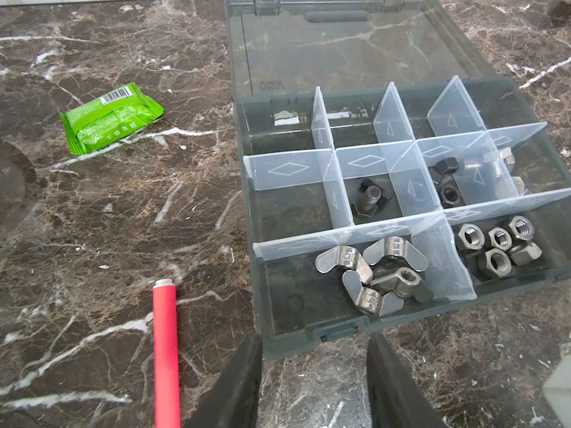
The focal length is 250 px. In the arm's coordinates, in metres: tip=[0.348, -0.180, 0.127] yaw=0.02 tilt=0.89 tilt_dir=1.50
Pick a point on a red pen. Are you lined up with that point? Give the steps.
Red pen: at (166, 387)
Going straight down, the gripper lands at: (300, 339)
Offset right in the image ≈ -0.091 m
Offset up in the image ≈ -0.029 m
Image right, in the arm's axes = (cos(yaw), sin(yaw)) = (cos(0.02), sin(0.02)) = (1.000, 0.020)
Image up, in the arm's axes = (-sin(yaw), cos(yaw)) = (-0.020, 1.000)
Move = offset right · image right + offset up · image up = -0.091 · (1.000, 0.020) + (-0.029) · (-0.020, 1.000) = (-0.090, -0.031) m
Goal = tip + move = (0.348, -0.180) + (-0.090, -0.031) = (0.258, -0.211) m
Length of the move = √((-0.090)² + (-0.031)²) = 0.095 m
Lined up (within 0.02 m)? 0.095 ≥ 0.02, so no
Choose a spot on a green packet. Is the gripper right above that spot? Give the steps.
Green packet: at (113, 116)
Going straight down, the gripper lands at: (300, 339)
Offset right in the image ≈ -0.178 m
Offset up in the image ≈ 0.179 m
Image right, in the arm's axes = (cos(yaw), sin(yaw)) = (cos(0.02), sin(0.02)) = (1.000, 0.020)
Image up, in the arm's axes = (-sin(yaw), cos(yaw)) = (-0.020, 1.000)
Move = offset right · image right + offset up · image up = -0.178 · (1.000, 0.020) + 0.179 · (-0.020, 1.000) = (-0.182, 0.175) m
Goal = tip + move = (0.348, -0.180) + (-0.182, 0.175) = (0.166, -0.005) m
Length of the move = √((-0.182)² + 0.175²) = 0.252 m
Lined up (within 0.02 m)? 0.252 ≥ 0.02, so no
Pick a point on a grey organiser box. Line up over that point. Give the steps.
Grey organiser box: at (325, 50)
Going straight down, the gripper lands at: (300, 339)
Offset right in the image ≈ 0.031 m
Offset up in the image ≈ 0.313 m
Image right, in the arm's axes = (cos(yaw), sin(yaw)) = (cos(0.02), sin(0.02)) = (1.000, 0.020)
Image up, in the arm's axes = (-sin(yaw), cos(yaw)) = (-0.020, 1.000)
Move = offset right · image right + offset up · image up = 0.031 · (1.000, 0.020) + 0.313 · (-0.020, 1.000) = (0.025, 0.314) m
Goal = tip + move = (0.348, -0.180) + (0.025, 0.314) = (0.373, 0.134) m
Length of the move = √(0.025² + 0.314²) = 0.315 m
Lined up to begin with (within 0.02 m)? 0.315 ≥ 0.02, so no
